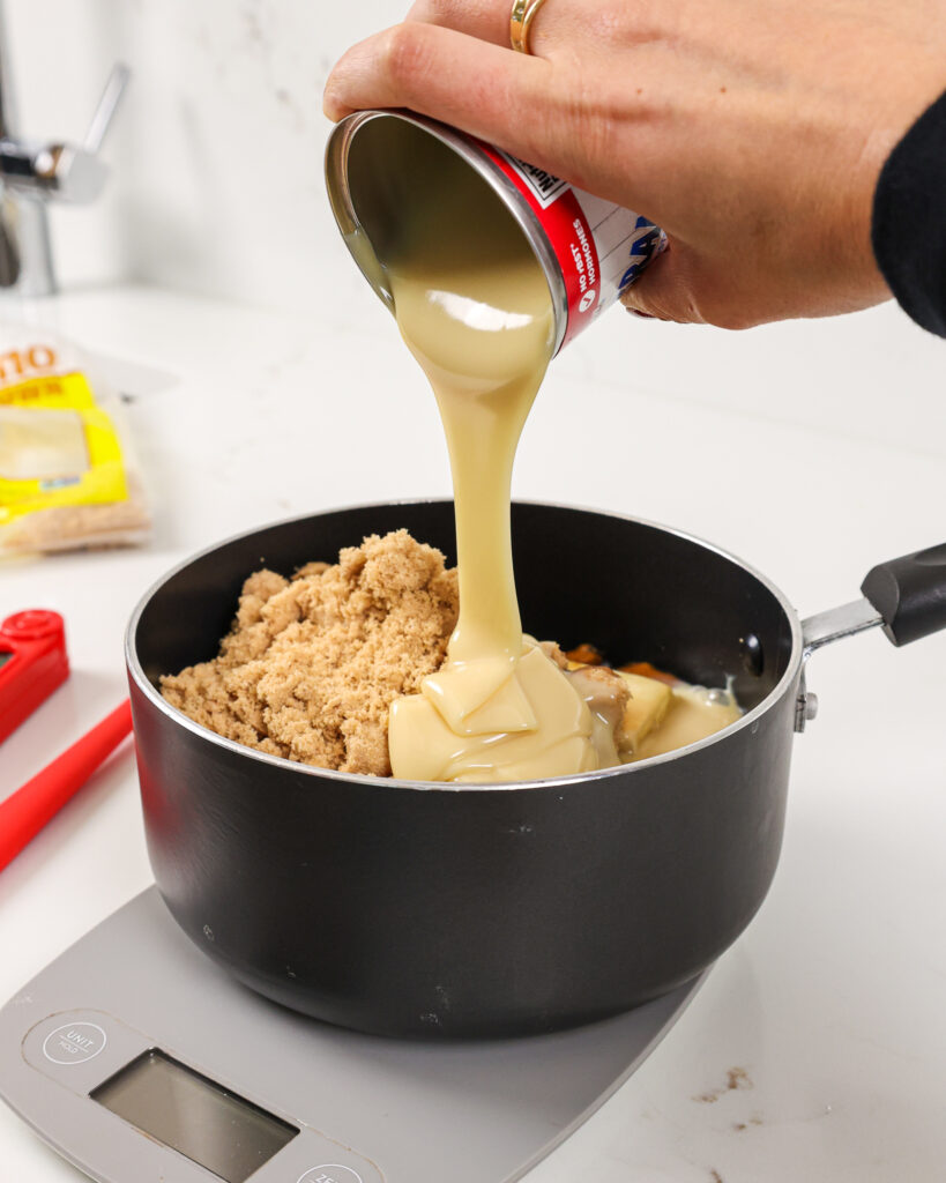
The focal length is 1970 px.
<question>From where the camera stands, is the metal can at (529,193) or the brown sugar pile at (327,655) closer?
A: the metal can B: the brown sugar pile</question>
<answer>A</answer>
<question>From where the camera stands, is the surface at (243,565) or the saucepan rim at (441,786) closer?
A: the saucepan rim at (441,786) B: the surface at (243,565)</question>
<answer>A</answer>
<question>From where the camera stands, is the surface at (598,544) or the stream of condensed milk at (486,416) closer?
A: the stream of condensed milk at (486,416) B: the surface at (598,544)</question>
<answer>A</answer>
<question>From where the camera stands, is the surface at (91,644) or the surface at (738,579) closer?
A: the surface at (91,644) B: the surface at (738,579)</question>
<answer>B</answer>
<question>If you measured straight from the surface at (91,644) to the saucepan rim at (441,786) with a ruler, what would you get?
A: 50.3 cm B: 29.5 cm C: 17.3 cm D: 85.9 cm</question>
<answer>B</answer>
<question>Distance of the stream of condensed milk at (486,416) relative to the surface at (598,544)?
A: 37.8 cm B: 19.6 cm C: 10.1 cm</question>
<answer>C</answer>
